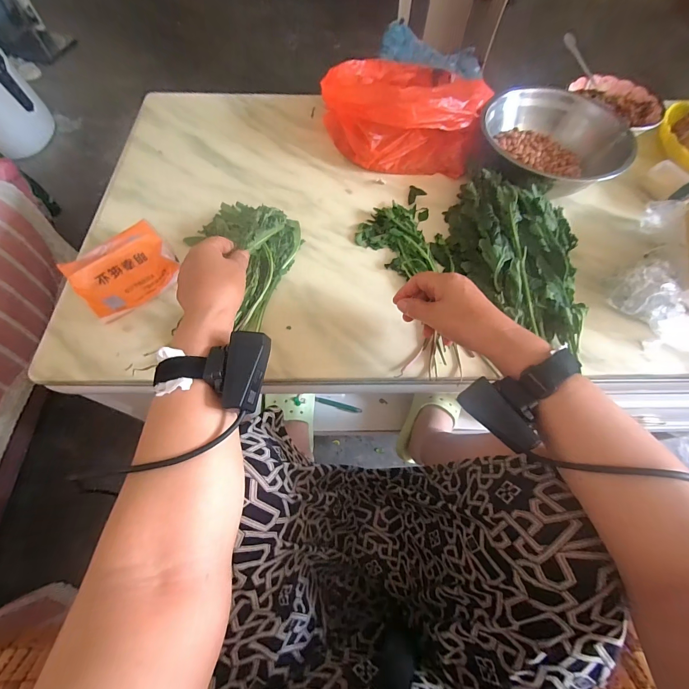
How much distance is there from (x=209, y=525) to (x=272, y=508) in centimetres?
7.7

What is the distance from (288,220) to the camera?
20.31 inches

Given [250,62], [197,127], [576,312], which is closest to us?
[576,312]

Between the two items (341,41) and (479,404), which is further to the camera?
(341,41)

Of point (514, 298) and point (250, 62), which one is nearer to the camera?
point (514, 298)

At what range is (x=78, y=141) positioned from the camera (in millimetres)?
1516

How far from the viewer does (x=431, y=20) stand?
1.151 m

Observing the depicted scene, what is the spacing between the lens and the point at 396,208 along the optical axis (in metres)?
0.538

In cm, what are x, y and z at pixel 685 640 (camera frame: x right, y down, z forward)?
(22.2, 19.2, 21.1)

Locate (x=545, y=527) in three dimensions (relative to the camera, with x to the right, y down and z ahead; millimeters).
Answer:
(169, 154, 272)

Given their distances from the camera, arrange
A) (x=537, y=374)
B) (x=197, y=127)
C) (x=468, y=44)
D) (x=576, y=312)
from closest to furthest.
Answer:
(x=537, y=374), (x=576, y=312), (x=197, y=127), (x=468, y=44)

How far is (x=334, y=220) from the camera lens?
54.1cm

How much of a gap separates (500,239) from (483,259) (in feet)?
0.119

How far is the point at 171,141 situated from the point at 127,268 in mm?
324

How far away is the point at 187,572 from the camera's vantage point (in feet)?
0.735

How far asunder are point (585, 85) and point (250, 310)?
0.785 m

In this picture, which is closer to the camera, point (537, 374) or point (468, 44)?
point (537, 374)

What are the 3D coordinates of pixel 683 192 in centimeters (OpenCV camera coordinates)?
(55.1, -24.7, 52.7)

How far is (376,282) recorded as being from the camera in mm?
489

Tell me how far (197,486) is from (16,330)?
0.875 m

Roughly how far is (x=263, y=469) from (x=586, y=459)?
0.275 meters

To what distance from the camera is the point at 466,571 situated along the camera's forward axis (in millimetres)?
334

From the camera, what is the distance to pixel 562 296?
43.3 cm
